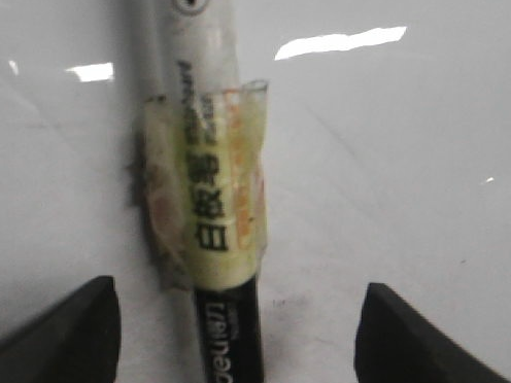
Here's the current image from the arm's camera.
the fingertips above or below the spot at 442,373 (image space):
Above.
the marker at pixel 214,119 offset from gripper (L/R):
0.4 cm left.
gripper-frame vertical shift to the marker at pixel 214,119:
4.9 cm up.
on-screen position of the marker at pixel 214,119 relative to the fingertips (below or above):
Above.
